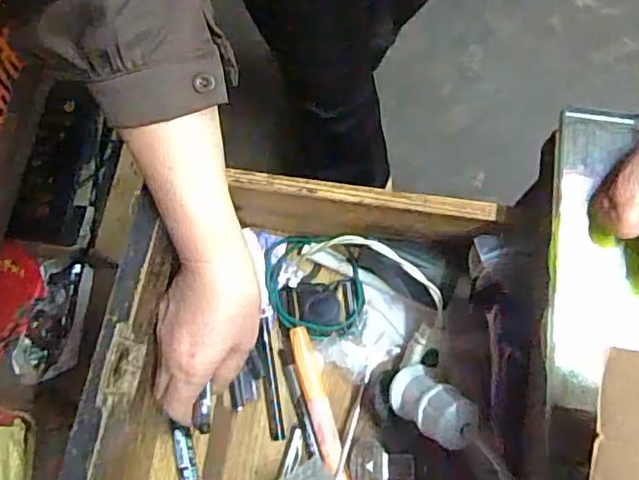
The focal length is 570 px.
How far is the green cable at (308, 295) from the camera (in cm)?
46.5
